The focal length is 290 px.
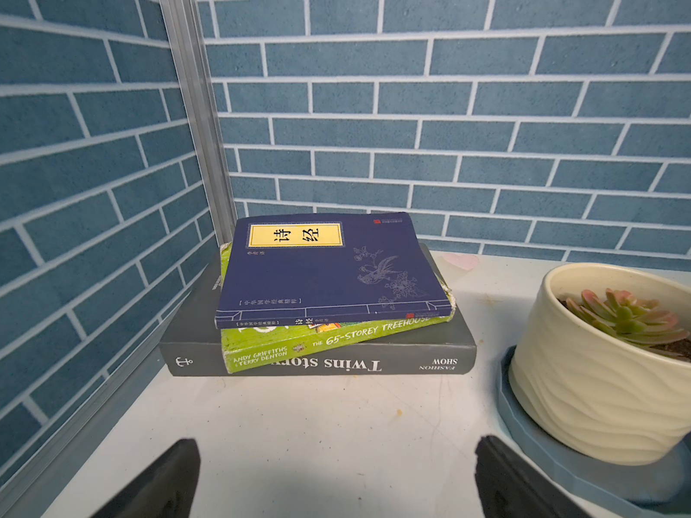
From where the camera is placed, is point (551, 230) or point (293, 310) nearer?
point (293, 310)

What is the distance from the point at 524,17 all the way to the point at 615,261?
342mm

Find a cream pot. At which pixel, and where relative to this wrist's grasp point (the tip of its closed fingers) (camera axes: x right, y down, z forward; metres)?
(604, 386), offset (0.155, 0.014, 0.079)

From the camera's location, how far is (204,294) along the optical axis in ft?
0.965

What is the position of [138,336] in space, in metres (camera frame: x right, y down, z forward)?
(-0.266, 0.093, 0.359)

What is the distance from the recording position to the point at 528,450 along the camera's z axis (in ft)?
0.661

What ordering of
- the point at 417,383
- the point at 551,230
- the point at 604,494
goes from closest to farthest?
1. the point at 604,494
2. the point at 417,383
3. the point at 551,230

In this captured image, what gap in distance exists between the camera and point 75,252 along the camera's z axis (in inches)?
10.89

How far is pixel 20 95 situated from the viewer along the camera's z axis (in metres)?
0.232

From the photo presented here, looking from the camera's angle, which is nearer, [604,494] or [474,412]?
[604,494]

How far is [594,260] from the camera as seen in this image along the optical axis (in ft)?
1.487

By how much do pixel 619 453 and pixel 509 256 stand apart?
0.326 meters

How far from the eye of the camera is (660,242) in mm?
424

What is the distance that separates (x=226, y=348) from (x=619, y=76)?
0.502 meters

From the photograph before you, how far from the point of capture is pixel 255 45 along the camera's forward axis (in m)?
0.410

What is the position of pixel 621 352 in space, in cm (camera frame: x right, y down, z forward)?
(15.1, 4.8, 16.1)

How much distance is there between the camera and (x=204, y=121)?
17.19 inches
